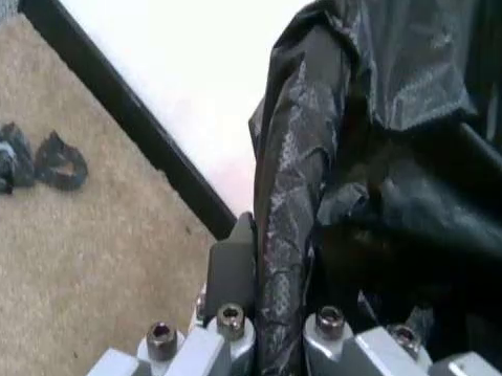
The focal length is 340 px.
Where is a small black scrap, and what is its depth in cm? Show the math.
Location: (60, 161)
Edge pixels: (46, 183), (74, 148)
Size in pixels = √((74 − 46)² + (183 − 148)²) = 45 px
Actual size ≈ 5.5 cm
Distance from the camera = focal length × actual size ÷ size in pixels = 340 × 5.5 ÷ 45 = 41.6 cm
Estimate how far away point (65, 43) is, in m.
0.493
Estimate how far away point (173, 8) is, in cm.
42.0
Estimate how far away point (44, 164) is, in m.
0.426
